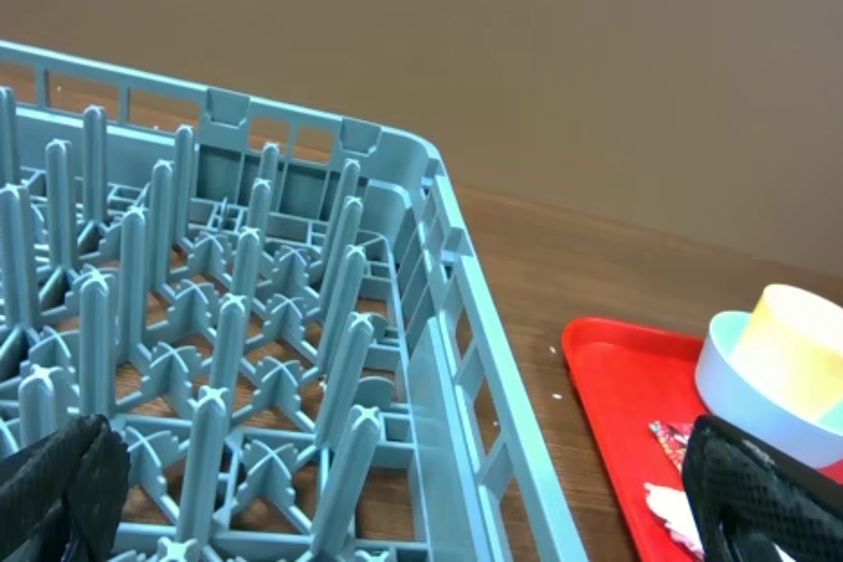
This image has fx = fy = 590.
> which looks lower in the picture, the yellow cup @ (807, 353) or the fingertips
The fingertips.
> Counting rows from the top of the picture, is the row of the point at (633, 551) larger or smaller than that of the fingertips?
Larger.
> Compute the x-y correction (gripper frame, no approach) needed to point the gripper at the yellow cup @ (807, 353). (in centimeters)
24.7 cm right, then 14.9 cm down.
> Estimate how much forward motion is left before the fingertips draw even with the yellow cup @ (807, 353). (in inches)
~8.6 in.
